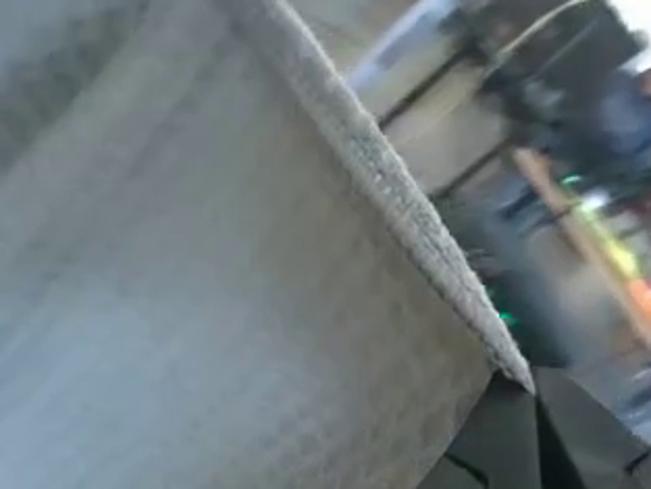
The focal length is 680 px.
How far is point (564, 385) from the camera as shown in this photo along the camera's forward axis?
0.092m

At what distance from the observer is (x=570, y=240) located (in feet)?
9.798

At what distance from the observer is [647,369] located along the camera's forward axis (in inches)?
116.10

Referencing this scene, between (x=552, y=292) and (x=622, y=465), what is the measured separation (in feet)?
9.420

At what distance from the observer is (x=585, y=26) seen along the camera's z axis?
3.493 m

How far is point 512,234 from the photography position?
9.626 feet

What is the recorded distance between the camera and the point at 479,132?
3529mm

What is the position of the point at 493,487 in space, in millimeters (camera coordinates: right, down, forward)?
(17, 24, 64)

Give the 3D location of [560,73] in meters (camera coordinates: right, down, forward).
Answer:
(1.275, -0.932, 3.561)

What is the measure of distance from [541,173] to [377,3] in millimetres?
1417

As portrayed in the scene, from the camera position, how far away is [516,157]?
3.113 meters

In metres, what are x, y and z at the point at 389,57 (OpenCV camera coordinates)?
(0.363, -1.019, 3.742)

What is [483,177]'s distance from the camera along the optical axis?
10.299ft

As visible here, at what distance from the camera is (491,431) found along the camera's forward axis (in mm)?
78
